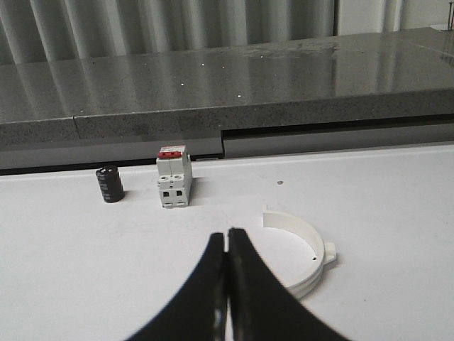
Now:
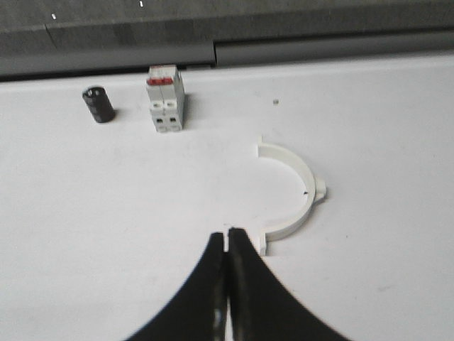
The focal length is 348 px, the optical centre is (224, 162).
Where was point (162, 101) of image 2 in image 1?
[170, 175]
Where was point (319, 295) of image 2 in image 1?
out of view
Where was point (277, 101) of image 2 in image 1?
[281, 182]
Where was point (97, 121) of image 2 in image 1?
[106, 200]
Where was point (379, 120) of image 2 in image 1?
[385, 194]
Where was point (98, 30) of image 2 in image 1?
[119, 122]
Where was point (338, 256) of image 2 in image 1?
[357, 321]
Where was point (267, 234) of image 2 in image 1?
hidden
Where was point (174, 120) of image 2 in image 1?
[181, 194]
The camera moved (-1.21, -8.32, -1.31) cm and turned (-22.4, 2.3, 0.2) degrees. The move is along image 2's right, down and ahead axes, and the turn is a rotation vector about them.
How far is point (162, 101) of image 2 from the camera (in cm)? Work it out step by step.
Match in image 1: (170, 175)
Lens distortion: small
Corrected for the turn = (170, 175) rotated by (22.4, -2.3, -0.2) degrees = (151, 33)
Parallax in y = 33 − 101 = -68 px
Pixels from centre = 33 − 162 = -129 px
Depth = (focal length × move down − pixels from centre × move ahead) ÷ parallax = (348 × (-8.32) − (-129) × (-1.31)) ÷ (-68) = (-2895.36 − 168.99) ÷ (-68) = -3064.35 ÷ (-68) = 45.1 cm
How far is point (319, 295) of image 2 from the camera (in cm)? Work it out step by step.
Match in image 1: out of view, so can't triangulate
Depth by eye ≈ 32.3 cm
